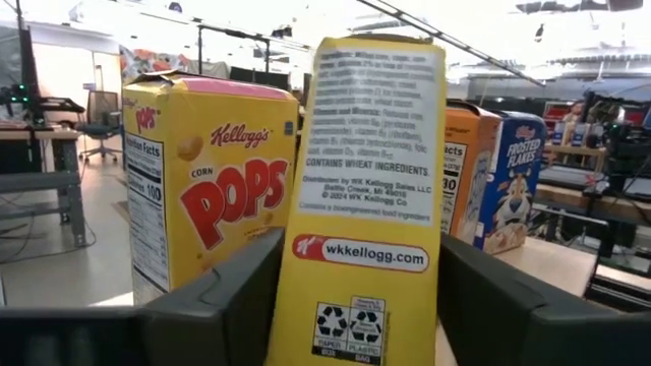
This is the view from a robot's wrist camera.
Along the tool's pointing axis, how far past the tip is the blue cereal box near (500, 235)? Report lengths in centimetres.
16.2 cm.
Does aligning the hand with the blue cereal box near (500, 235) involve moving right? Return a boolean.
True
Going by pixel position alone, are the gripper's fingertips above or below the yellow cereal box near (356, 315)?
Above.
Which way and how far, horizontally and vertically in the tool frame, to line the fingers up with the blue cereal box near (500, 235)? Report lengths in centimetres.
14.3 cm right / 8.5 cm down.
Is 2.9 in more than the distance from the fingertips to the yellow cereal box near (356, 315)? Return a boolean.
True
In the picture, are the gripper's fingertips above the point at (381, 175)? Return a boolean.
False.
